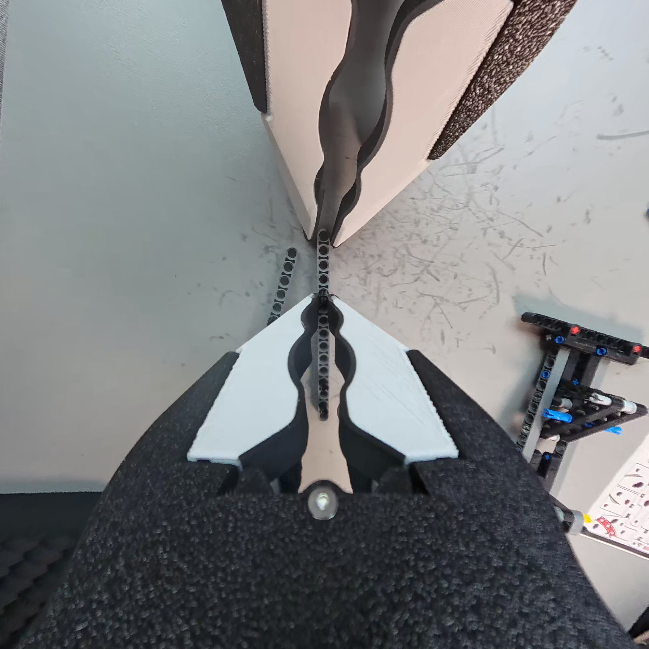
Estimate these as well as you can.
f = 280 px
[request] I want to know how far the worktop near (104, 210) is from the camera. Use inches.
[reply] 5.8
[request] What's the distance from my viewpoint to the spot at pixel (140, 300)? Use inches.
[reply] 6.3
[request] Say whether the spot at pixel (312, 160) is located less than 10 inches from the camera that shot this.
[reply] Yes
